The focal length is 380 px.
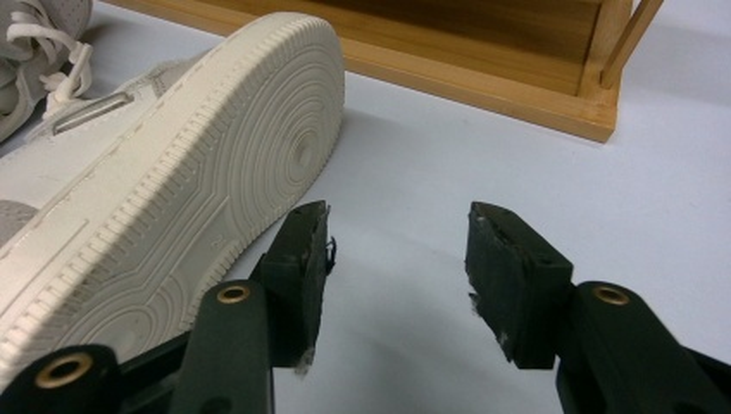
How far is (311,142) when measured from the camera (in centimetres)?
16.4

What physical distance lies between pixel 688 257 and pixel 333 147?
164mm

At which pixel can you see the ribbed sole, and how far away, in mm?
[173,199], 106 mm

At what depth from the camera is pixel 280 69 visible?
12.7cm

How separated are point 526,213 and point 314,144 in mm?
100

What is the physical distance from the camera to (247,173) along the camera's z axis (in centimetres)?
13.2

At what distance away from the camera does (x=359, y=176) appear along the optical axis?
7.20 inches

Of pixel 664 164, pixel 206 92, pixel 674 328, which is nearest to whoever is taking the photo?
pixel 206 92

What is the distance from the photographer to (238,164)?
127 millimetres

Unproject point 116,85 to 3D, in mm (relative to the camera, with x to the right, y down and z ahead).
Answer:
(-156, -76, 233)

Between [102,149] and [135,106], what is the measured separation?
18mm

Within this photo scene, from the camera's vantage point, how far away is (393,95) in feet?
0.724

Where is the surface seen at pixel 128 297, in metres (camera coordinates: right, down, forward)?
(-0.066, 0.025, 0.104)

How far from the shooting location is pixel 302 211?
3.71 inches

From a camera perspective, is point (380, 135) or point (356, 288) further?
point (380, 135)

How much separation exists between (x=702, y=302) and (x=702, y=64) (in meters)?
0.177

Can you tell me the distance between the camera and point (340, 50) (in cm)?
16.2
